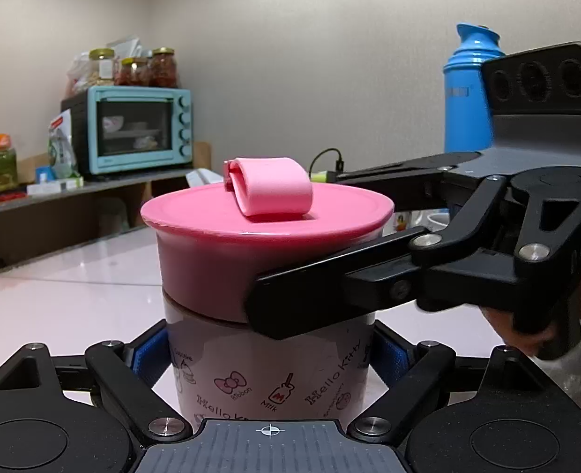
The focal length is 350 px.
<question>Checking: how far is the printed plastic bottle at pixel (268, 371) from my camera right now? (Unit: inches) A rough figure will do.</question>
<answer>4</answer>
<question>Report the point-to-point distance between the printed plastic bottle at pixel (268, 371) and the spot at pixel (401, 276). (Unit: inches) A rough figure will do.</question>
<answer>2</answer>
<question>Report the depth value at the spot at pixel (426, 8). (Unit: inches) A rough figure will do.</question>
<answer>32</answer>
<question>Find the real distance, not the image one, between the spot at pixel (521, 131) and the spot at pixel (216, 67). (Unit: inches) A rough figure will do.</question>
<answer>49</answer>
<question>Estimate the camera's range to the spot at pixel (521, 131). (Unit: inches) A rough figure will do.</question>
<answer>6</answer>
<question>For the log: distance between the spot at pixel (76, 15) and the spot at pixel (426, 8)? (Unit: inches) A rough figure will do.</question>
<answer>49</answer>
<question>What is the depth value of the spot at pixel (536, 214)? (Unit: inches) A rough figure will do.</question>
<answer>4</answer>
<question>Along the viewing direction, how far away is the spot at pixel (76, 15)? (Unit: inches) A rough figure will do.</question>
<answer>38</answer>
